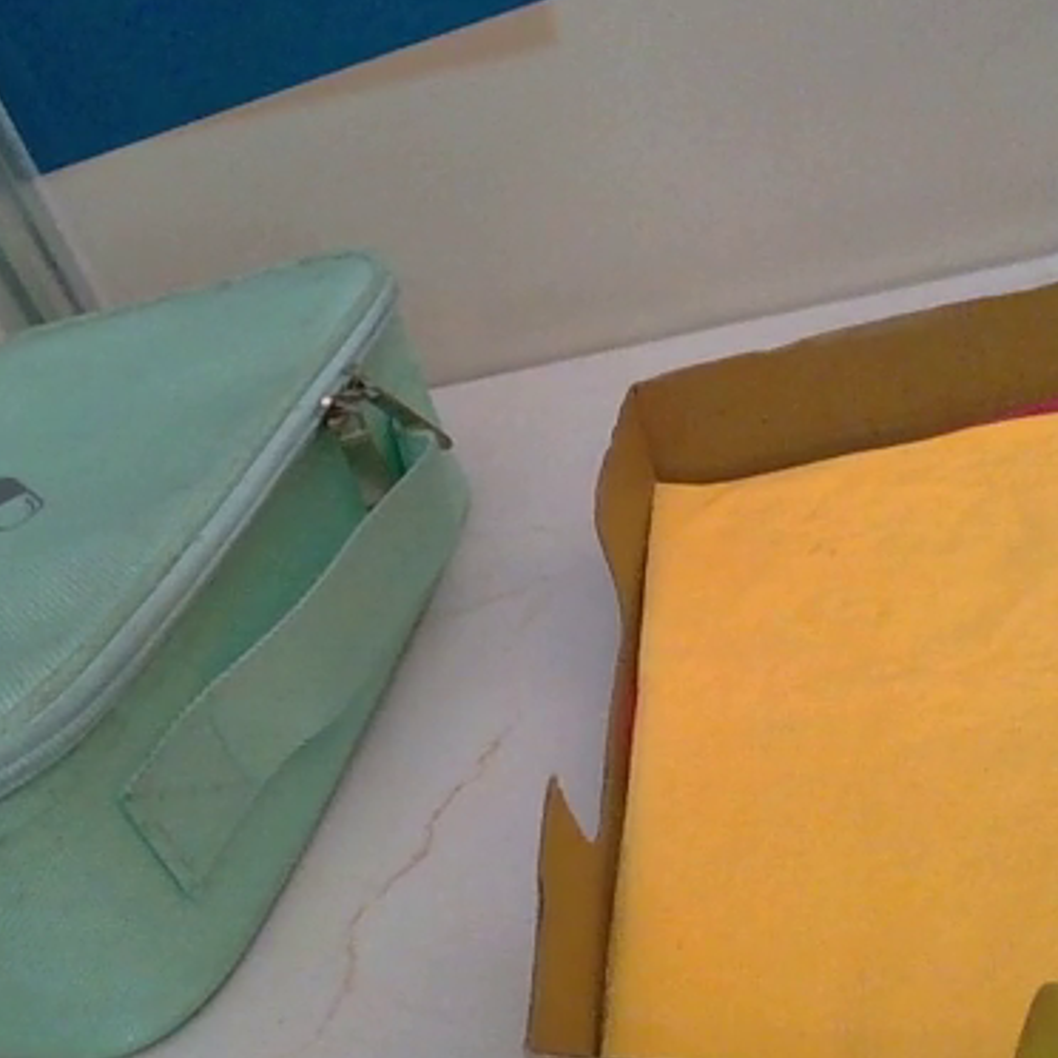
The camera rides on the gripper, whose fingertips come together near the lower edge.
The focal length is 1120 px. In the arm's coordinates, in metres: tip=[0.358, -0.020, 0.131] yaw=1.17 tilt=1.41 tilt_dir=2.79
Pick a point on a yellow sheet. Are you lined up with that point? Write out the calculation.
Yellow sheet: at (991, 715)
Spot straight below the gripper: below the image
Offset right in the image: about 0.086 m
Offset up in the image: about 0.119 m
Image right, in the arm's axes = (cos(yaw), sin(yaw)) = (cos(1.17), sin(1.17)) = (0.390, 0.921)
Image up, in the arm's axes = (-sin(yaw), cos(yaw)) = (-0.921, 0.390)
Move = offset right * image right + offset up * image up = 0.086 * (0.390, 0.921) + 0.119 * (-0.921, 0.390) = (-0.076, 0.126) m
Target = tip + move = (0.358, -0.020) + (-0.076, 0.126) = (0.282, 0.106) m
Distance to move = sqrt((-0.076)^2 + 0.126^2) = 0.147 m
Lined up (within 0.02 m)? 0.147 >= 0.02, so no
